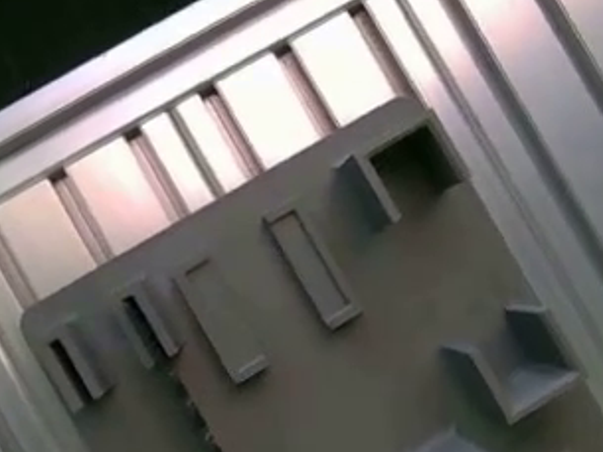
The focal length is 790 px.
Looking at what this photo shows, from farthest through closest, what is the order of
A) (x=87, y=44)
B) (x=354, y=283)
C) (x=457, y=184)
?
(x=87, y=44), (x=354, y=283), (x=457, y=184)

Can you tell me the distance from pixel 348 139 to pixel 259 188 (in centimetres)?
4.6

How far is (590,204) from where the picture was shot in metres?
0.377

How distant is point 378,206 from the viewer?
0.330 metres

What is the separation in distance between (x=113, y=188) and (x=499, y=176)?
0.584ft

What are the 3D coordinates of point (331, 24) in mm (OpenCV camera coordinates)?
(13, -94, 371)

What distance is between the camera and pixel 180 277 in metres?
0.338

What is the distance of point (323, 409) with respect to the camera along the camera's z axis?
35.2 cm

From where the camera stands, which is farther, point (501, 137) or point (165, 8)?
point (165, 8)

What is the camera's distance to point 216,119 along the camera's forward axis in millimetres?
367

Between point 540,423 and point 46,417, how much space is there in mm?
224

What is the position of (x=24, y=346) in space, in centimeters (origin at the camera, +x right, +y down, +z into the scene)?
(-12.6, 5.5, 34.5)

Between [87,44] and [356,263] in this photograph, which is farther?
[87,44]

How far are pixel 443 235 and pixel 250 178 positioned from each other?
0.301ft

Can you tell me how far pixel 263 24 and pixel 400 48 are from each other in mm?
64

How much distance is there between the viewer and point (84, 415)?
1.117 feet

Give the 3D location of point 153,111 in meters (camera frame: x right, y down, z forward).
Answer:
(-0.069, -0.053, 0.360)

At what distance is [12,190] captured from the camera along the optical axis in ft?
1.154

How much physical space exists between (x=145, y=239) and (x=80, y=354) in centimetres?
6.2

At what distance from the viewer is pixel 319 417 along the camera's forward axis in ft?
1.153

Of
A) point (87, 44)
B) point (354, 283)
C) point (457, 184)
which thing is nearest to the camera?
point (457, 184)

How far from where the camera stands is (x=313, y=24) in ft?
1.217

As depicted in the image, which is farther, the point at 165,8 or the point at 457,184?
the point at 165,8
